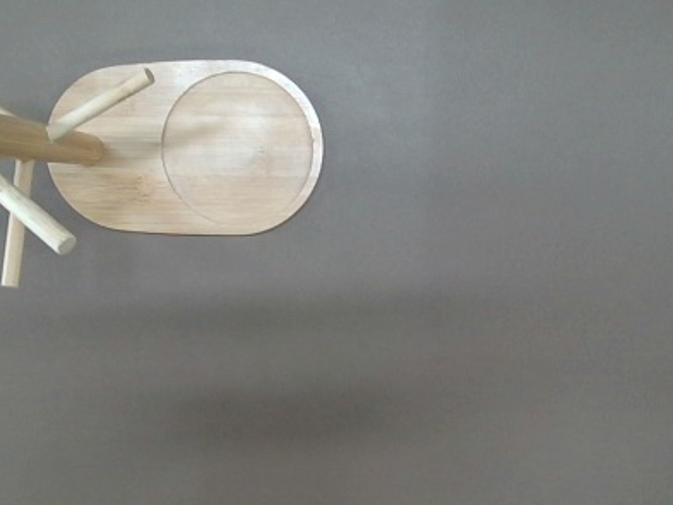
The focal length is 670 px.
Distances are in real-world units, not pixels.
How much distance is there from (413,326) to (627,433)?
216 mm

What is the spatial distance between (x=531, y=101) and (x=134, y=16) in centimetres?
32.1

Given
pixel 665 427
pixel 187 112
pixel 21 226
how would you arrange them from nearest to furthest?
pixel 21 226
pixel 187 112
pixel 665 427

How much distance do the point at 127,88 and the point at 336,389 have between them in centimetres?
30.0

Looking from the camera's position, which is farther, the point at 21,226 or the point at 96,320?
the point at 96,320

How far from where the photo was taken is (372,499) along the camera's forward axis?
578 millimetres

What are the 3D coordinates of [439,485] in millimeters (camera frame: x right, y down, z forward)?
(91, 207, 580)

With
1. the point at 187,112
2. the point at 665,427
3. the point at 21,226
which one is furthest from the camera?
the point at 665,427

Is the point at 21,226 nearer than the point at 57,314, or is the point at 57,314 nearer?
the point at 21,226

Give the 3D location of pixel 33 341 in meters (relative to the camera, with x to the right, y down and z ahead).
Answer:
(-0.256, 0.075, 0.543)

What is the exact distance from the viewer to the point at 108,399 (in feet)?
1.813

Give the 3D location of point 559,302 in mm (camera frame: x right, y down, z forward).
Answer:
(187, 43, 568)

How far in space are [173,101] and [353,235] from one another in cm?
17.8

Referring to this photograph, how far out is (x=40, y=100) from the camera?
20.55 inches

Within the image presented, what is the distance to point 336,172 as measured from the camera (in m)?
0.543

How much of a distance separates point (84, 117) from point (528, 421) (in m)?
0.432

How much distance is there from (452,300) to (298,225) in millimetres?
144

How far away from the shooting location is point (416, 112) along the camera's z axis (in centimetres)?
54.2

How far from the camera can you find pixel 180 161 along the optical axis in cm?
53.0

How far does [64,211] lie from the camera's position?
534 mm

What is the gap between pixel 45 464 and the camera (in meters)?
0.556

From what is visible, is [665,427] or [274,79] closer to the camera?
[274,79]

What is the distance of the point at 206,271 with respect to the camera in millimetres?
546
